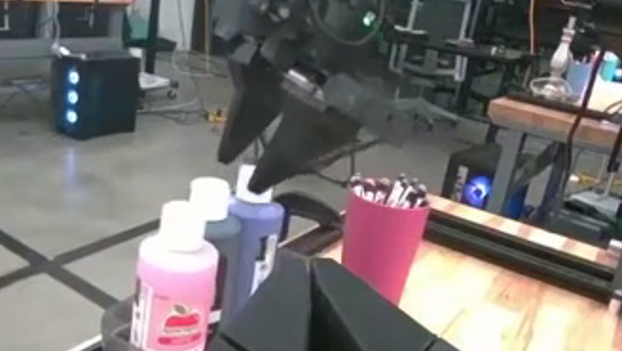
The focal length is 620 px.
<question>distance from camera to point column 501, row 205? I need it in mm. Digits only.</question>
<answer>2074</answer>
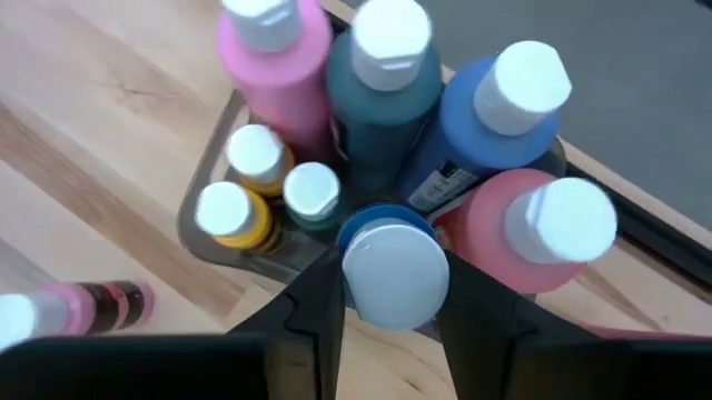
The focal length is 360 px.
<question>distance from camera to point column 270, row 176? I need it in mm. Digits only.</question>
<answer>188</answer>
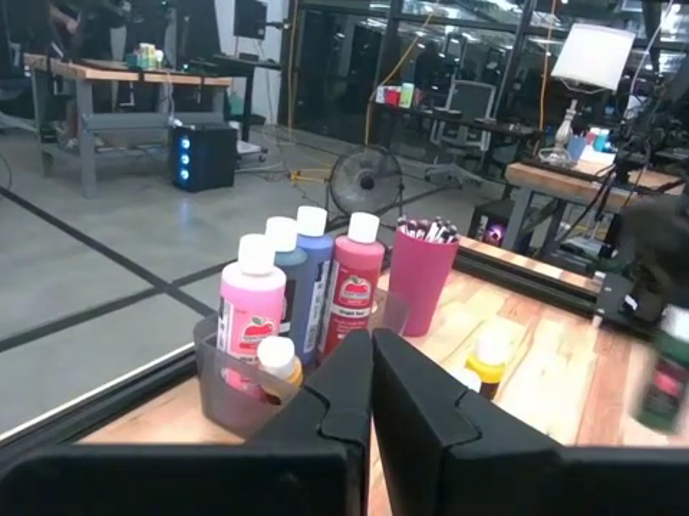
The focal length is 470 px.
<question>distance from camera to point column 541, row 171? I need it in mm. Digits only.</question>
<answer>1881</answer>
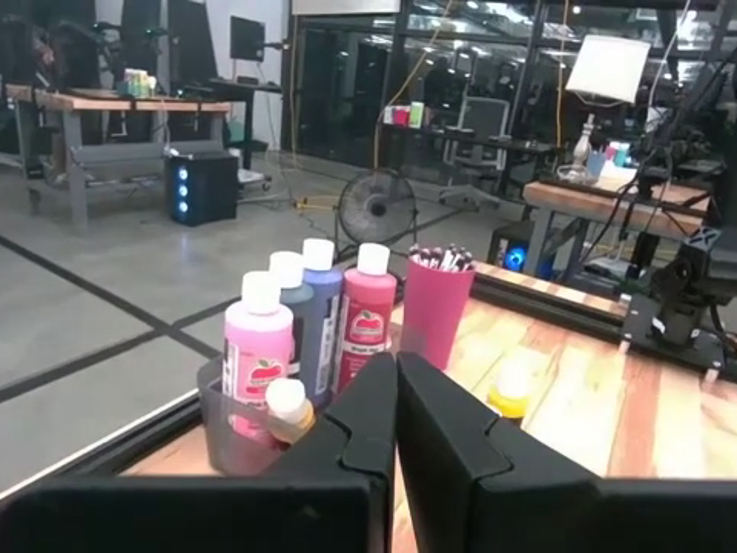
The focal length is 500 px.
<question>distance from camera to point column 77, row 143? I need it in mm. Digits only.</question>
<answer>3004</answer>
